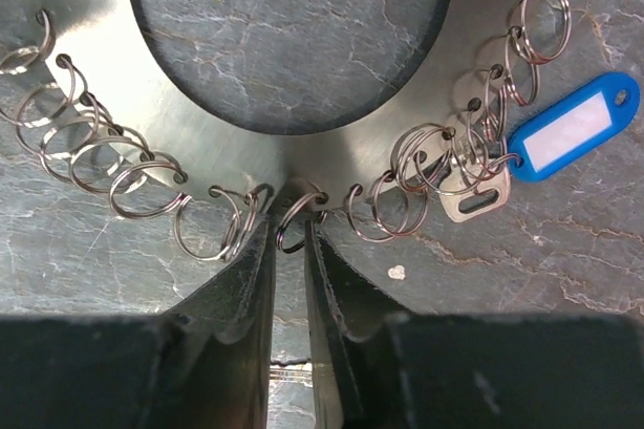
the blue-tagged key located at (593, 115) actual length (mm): 49
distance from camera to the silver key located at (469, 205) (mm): 159
